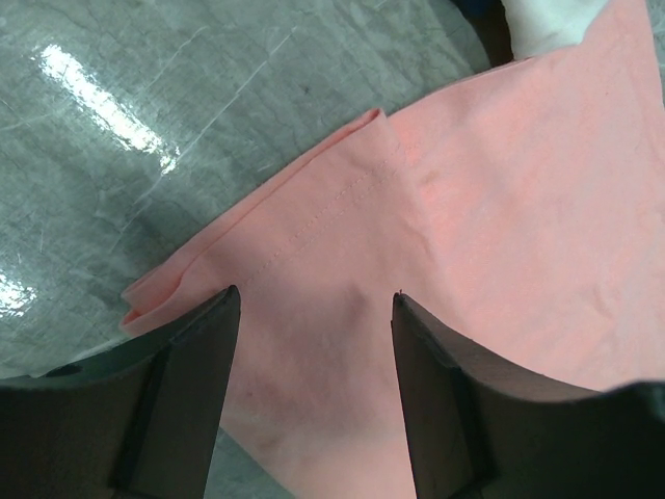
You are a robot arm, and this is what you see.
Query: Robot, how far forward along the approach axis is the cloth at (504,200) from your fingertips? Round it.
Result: 0.08 meters.
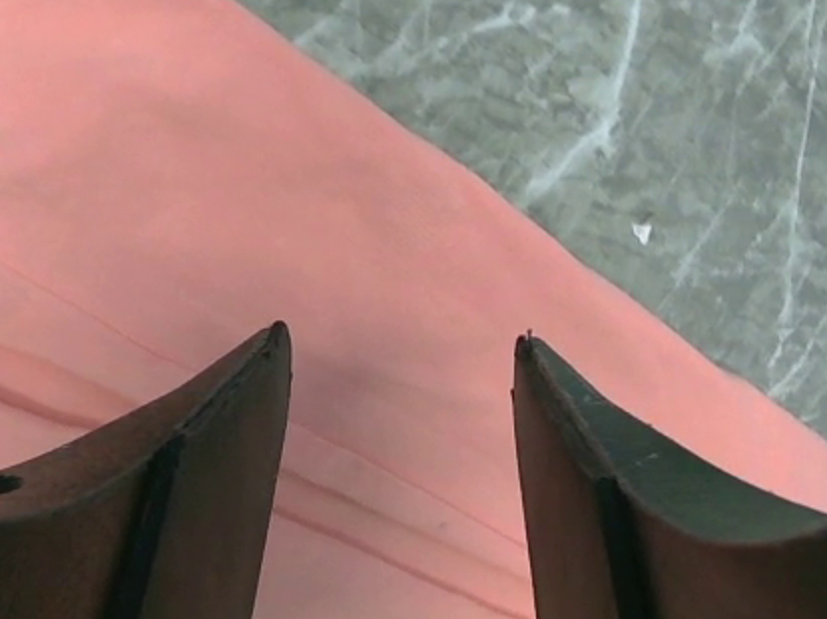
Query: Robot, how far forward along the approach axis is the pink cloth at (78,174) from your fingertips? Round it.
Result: 0.06 meters.
